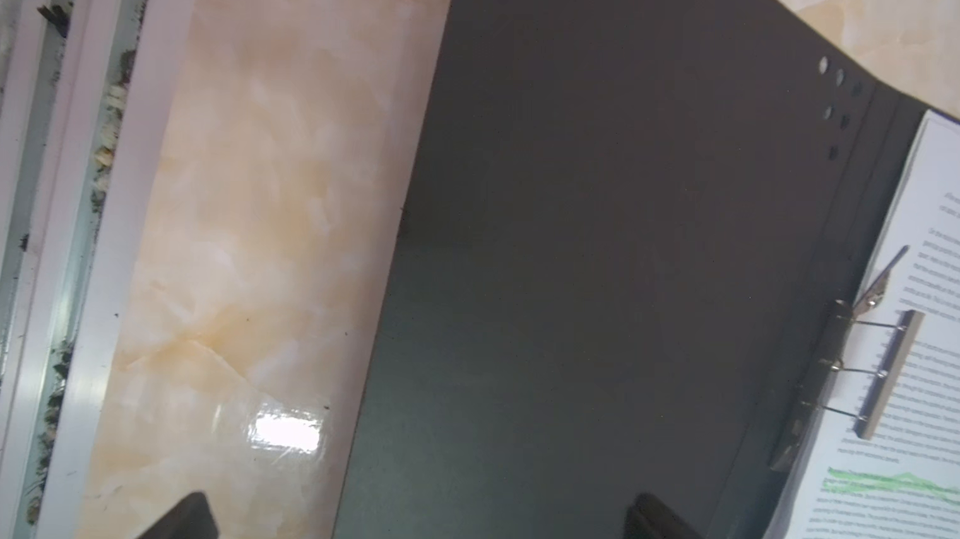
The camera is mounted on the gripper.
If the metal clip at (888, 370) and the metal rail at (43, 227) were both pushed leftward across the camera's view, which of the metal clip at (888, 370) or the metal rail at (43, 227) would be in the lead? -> the metal rail
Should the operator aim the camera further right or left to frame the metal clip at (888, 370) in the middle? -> right
